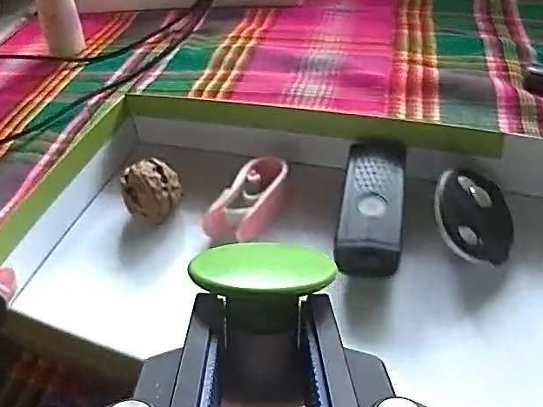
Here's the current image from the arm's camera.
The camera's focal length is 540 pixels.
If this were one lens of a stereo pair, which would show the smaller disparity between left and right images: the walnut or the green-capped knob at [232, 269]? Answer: the walnut
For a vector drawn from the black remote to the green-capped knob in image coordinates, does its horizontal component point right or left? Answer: left
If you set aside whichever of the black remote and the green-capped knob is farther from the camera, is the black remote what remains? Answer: no
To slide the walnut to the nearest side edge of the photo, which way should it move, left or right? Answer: left
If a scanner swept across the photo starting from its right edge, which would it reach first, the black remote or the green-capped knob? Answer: the black remote
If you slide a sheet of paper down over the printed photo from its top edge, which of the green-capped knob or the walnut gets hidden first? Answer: the walnut
